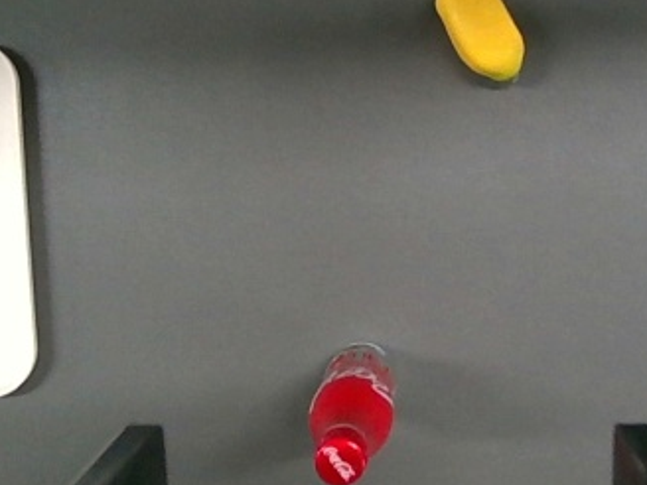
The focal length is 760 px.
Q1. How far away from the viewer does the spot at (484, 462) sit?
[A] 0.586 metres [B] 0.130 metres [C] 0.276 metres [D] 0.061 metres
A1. [A] 0.586 metres

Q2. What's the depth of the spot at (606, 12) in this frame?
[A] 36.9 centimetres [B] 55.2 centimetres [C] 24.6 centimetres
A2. [B] 55.2 centimetres

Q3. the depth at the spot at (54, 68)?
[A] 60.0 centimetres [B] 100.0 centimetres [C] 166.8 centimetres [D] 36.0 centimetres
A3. [A] 60.0 centimetres

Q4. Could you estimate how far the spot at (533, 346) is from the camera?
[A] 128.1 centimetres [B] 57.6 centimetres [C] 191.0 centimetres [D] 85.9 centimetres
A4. [B] 57.6 centimetres

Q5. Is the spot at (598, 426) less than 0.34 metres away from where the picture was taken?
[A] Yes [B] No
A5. [B] No

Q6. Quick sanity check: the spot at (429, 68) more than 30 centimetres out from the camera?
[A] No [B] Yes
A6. [B] Yes

